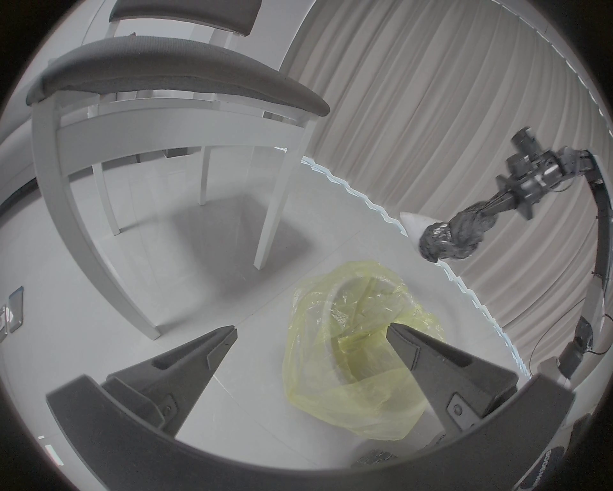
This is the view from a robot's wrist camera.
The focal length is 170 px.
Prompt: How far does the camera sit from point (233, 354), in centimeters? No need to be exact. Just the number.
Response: 31

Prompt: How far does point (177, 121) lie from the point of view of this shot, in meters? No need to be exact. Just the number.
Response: 0.10

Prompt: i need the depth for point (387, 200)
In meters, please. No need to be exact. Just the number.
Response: 1.30

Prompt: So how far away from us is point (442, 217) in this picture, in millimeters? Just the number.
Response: 1052

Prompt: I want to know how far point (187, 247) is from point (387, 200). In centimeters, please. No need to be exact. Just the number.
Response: 142

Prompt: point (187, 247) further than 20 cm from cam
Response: Yes

